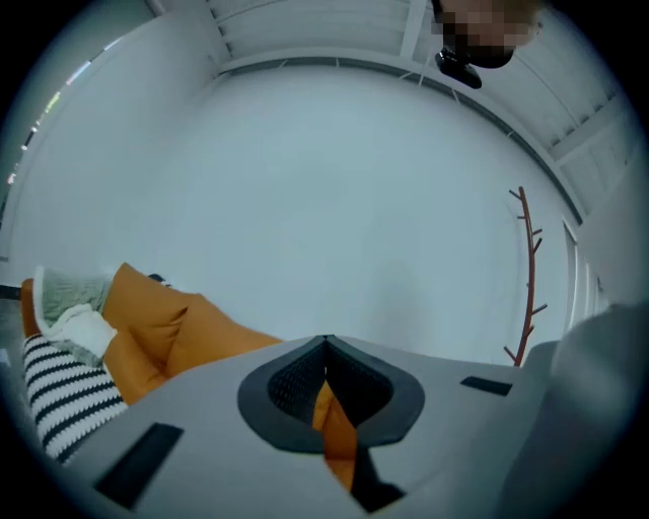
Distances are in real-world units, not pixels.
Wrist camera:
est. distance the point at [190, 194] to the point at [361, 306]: 96cm
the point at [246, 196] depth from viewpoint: 58cm
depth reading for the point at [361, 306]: 49cm
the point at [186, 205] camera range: 60cm
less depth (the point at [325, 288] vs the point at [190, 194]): the point at [325, 288]
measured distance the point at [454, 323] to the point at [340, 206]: 64cm
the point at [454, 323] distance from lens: 46cm
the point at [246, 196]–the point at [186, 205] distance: 37cm
